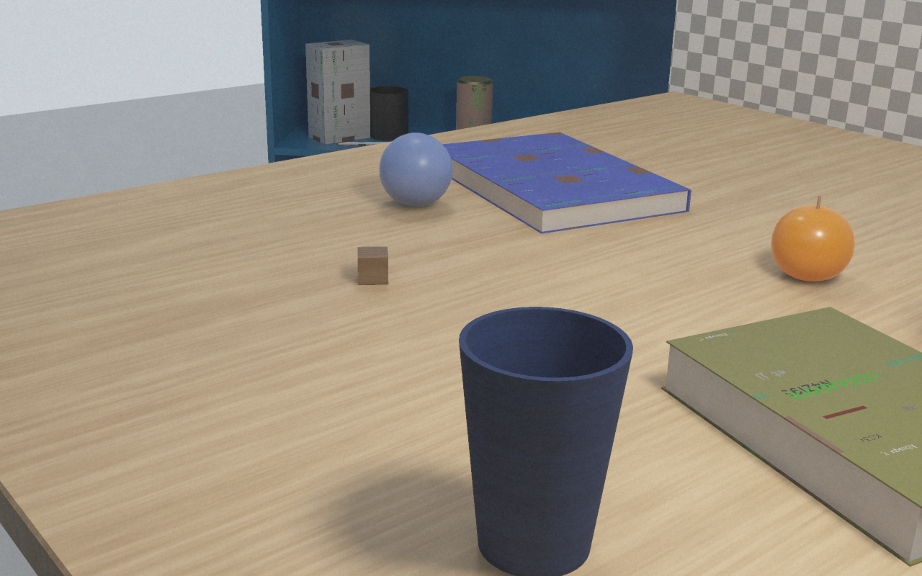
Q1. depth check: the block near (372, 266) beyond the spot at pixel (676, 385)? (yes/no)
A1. Yes

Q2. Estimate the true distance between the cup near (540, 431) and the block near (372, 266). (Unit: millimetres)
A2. 371 mm

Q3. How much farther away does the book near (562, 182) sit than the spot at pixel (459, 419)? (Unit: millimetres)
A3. 369 mm

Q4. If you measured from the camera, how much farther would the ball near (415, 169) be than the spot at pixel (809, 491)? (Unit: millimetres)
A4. 384 mm

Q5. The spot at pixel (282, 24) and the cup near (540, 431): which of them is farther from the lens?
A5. The spot at pixel (282, 24)

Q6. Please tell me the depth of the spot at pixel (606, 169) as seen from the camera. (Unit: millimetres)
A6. 1020 mm

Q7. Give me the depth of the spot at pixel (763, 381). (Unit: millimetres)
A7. 589 mm

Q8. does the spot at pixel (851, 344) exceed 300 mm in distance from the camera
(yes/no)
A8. Yes

